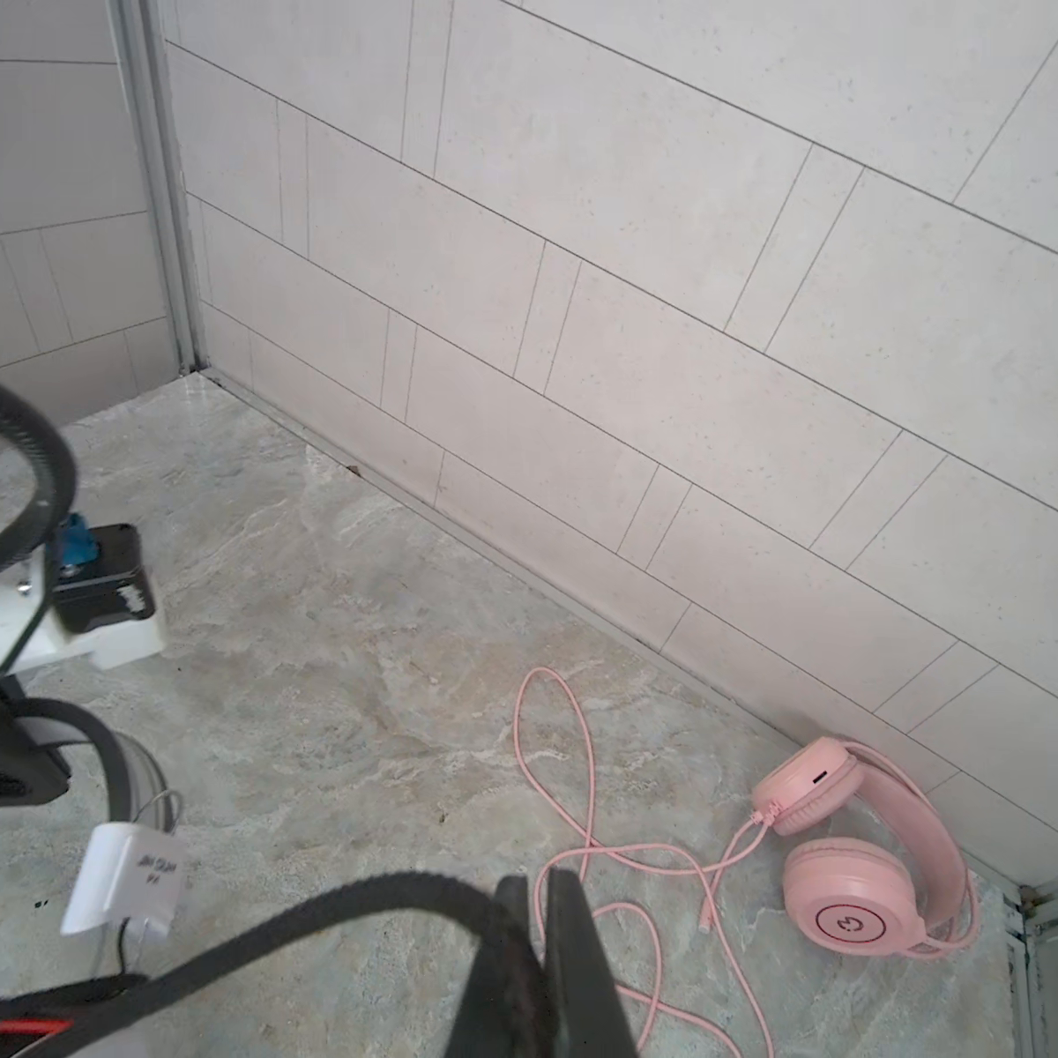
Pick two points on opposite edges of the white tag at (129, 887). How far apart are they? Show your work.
Real size ≈ 4.0 cm
Edge pixels: (79, 872), (177, 903)
Size in pixels = sqrt((177 - 79)^2 + (903 - 872)^2) = 103 px
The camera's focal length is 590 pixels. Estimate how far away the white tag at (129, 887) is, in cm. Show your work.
Distance from the camera = focal length * real size / size in pixels = 590 * 4.0 / 103 = 22.9 cm
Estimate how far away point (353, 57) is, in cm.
52.2
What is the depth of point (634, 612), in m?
0.709
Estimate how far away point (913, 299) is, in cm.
42.3
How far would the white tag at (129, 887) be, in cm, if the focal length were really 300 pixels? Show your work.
Distance from the camera = focal length * real size / size in pixels = 300 * 4.0 / 103 = 11.7 cm
